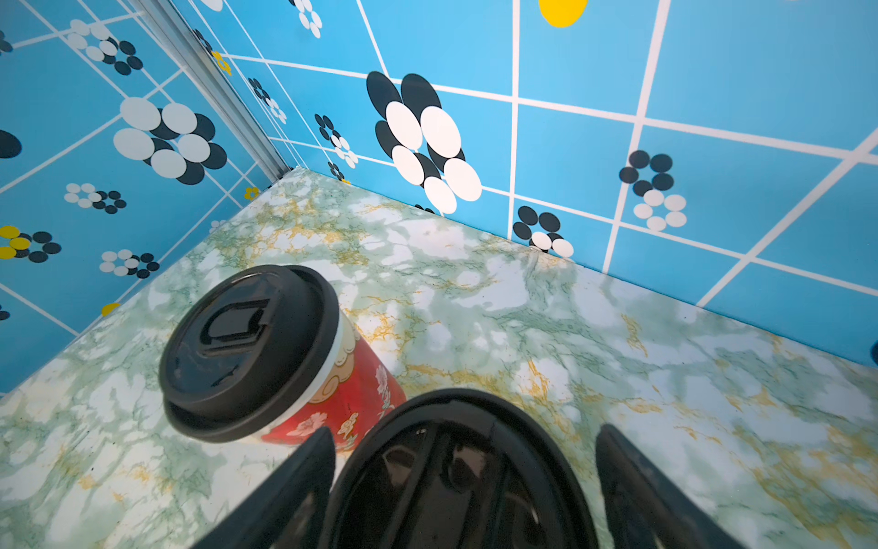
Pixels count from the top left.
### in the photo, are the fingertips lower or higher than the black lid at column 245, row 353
lower

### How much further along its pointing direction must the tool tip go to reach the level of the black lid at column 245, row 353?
4.4 cm

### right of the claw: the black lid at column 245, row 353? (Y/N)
N

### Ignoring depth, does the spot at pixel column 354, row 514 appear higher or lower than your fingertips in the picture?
lower

